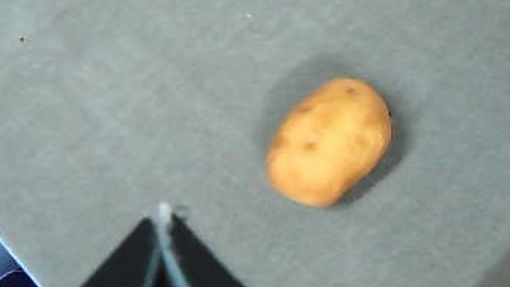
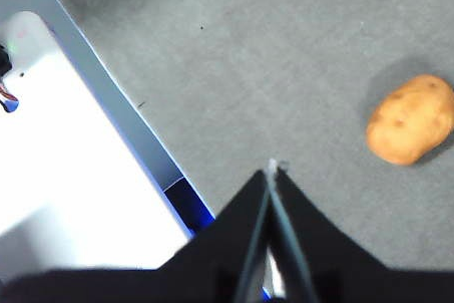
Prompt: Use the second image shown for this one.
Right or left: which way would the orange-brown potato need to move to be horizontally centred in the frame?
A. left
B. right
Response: A. left

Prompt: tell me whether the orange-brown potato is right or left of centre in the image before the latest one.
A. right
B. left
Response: A. right

